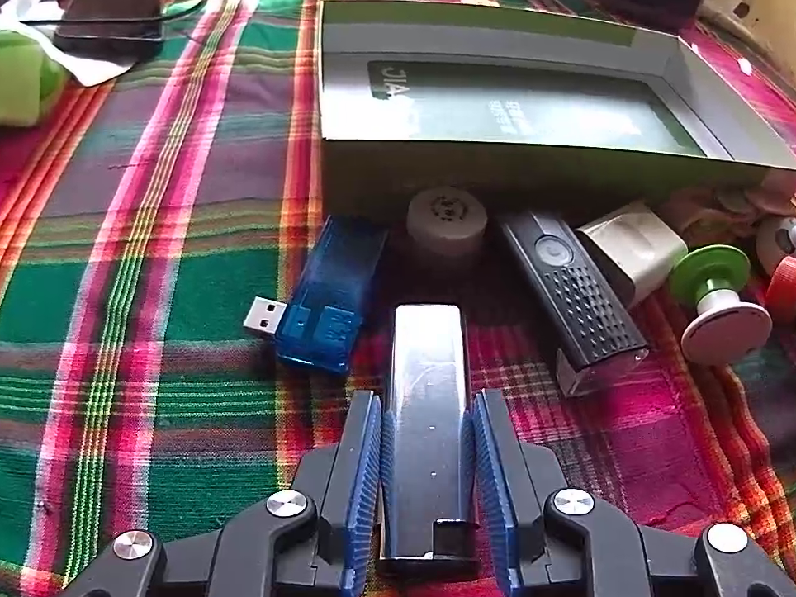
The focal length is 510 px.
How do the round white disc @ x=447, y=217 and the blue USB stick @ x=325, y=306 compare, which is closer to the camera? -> blue USB stick
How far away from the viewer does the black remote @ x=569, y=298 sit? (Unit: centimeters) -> 15.0
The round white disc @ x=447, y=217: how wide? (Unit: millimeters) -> 27
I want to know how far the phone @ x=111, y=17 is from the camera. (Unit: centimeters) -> 26.5
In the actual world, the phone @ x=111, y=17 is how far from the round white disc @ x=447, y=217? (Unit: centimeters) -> 28.3
